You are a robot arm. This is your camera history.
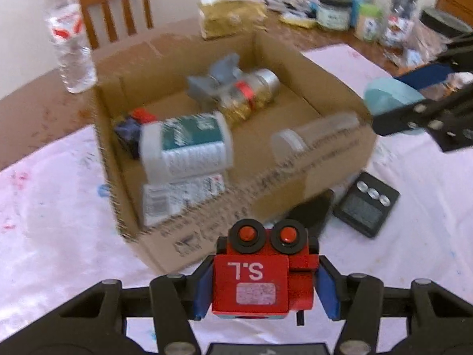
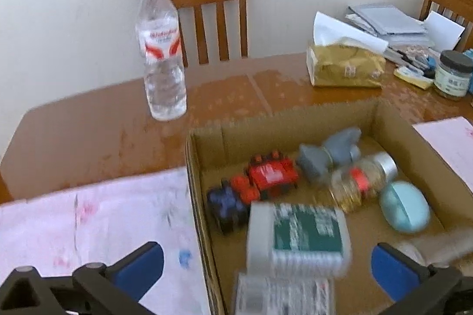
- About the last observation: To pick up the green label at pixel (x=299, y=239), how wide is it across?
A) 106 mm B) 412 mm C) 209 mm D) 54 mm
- D)
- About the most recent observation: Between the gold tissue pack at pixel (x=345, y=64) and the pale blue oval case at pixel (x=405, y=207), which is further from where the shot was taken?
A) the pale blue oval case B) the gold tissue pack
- B)
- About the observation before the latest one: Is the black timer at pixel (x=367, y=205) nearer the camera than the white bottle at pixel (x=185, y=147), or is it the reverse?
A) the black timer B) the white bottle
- B)
